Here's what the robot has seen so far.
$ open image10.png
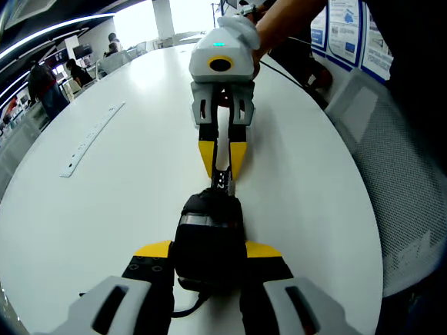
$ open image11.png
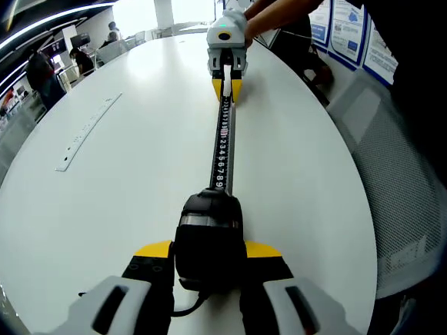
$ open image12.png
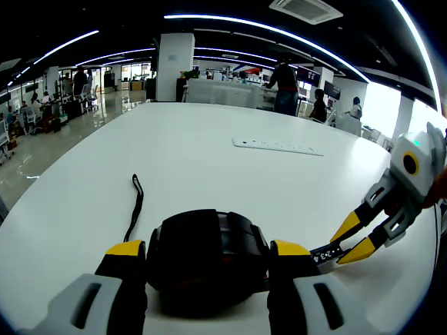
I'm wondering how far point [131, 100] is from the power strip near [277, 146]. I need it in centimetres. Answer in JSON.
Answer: {"answer_cm": 511.9}
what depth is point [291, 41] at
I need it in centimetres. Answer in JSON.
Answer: {"answer_cm": 369.1}
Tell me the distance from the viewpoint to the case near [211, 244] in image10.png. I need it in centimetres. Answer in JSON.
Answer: {"answer_cm": 8.6}
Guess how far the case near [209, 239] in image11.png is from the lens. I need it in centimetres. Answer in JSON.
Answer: {"answer_cm": 8.7}
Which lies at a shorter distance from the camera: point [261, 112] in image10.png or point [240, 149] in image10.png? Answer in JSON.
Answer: {"answer": "point [240, 149] in image10.png"}
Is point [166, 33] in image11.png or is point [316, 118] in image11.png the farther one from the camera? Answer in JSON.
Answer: {"answer": "point [166, 33] in image11.png"}
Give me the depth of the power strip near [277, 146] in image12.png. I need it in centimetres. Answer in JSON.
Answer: {"answer_cm": 44.2}
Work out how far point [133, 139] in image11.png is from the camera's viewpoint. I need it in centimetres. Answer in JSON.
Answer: {"answer_cm": 26.2}
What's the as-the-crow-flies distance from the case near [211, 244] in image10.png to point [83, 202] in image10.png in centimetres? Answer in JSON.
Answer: {"answer_cm": 25.1}
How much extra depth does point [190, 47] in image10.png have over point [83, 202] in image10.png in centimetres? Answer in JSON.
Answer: {"answer_cm": 101.4}
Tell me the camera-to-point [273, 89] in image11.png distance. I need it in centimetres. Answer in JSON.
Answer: {"answer_cm": 38.4}
